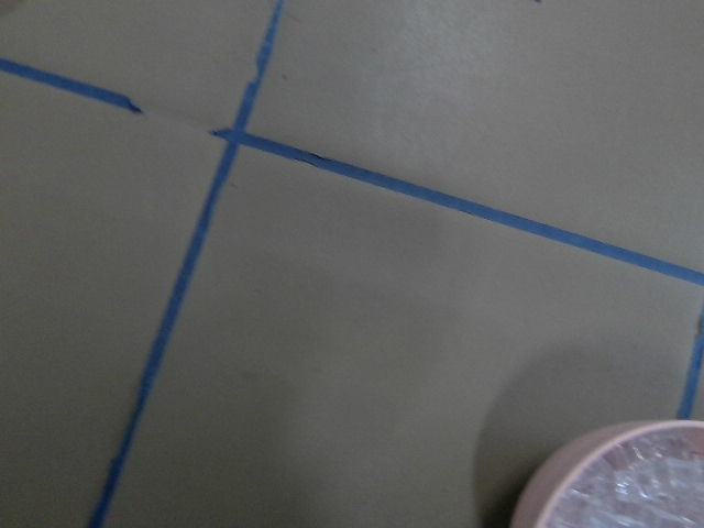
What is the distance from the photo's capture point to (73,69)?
390 mm

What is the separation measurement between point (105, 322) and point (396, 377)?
0.221m

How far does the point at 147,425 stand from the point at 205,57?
0.928ft

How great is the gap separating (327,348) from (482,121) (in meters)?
0.220

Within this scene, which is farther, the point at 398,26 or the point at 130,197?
the point at 398,26

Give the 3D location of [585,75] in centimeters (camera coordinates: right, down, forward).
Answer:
(19.3, -15.6, 42.3)

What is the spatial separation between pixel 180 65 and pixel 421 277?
251 mm

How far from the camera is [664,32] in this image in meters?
0.432

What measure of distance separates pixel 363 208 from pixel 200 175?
5.02 inches

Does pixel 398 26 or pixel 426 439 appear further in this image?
pixel 398 26

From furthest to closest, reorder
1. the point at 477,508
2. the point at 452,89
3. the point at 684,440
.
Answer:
1. the point at 452,89
2. the point at 477,508
3. the point at 684,440

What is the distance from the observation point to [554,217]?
0.409m

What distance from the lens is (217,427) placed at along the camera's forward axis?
37.5 centimetres

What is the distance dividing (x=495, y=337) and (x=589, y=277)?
9.1 centimetres

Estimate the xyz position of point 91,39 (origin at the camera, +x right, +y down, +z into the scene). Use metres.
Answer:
(-0.203, -0.173, 0.393)

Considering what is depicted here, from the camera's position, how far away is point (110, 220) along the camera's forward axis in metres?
0.382

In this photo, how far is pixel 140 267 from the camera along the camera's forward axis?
14.98 inches

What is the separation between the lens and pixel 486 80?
41.5cm

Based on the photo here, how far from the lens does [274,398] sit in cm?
38.0

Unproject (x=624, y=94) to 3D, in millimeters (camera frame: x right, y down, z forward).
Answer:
(226, -141, 424)

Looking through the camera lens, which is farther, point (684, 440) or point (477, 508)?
point (477, 508)

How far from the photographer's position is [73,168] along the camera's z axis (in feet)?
1.258

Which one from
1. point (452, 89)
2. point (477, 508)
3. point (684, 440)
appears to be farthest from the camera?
point (452, 89)
